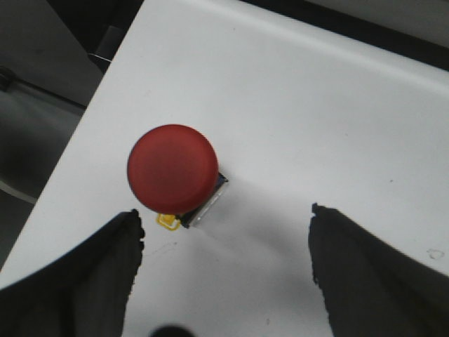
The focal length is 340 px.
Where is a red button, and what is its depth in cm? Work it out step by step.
Location: (172, 169)
Opposite edges: (142, 203), (210, 144)
Size in pixels = √((210 - 142)² + (203 - 144)²) = 90 px
Real size ≈ 3.7 cm
Distance = focal length × real size / size in pixels = 340 × 3.7 / 90 = 14.0 cm
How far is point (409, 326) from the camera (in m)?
0.066
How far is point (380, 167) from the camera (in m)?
0.215
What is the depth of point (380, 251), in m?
0.086
